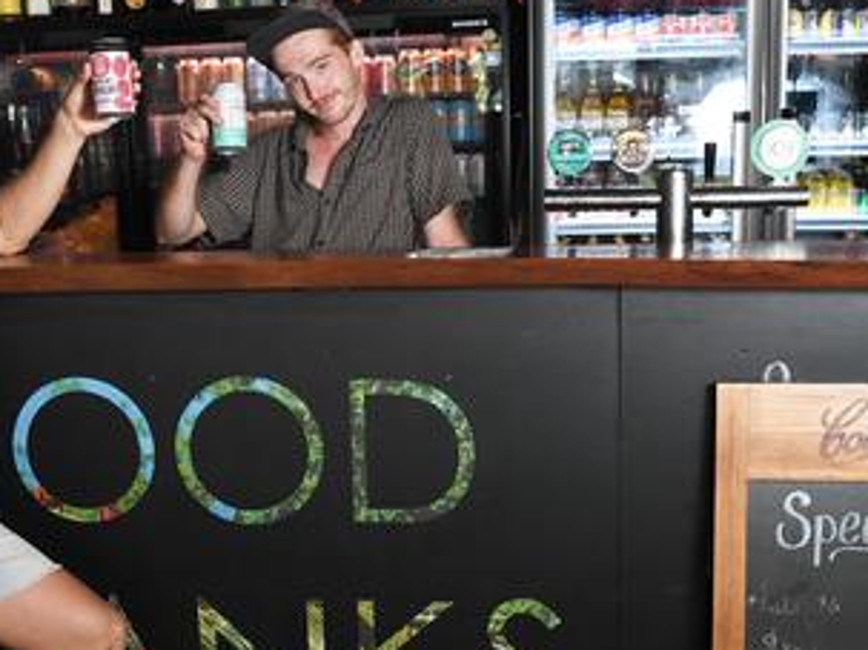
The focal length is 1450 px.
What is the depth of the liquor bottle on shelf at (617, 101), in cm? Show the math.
Opposite edges: (619, 70), (614, 134)
True span ≈ 22.8 cm
Span in the image = sqrt((619 - 614)^2 + (134 - 70)^2) = 64 px
Distance = focal length * true span / span in the image = 1450 * 22.8 / 64 = 516.6 cm
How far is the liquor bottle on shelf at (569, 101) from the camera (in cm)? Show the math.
Opposite edges: (568, 67), (566, 126)
True span ≈ 21.5 cm
Span in the image = sqrt((568 - 566)^2 + (126 - 67)^2) = 59 px
Distance = focal length * true span / span in the image = 1450 * 21.5 / 59 = 528.4 cm
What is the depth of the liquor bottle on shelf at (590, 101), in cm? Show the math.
Opposite edges: (594, 68), (590, 132)
True span ≈ 22.9 cm
Span in the image = sqrt((594 - 590)^2 + (132 - 68)^2) = 64 px
Distance = focal length * true span / span in the image = 1450 * 22.9 / 64 = 518.8 cm
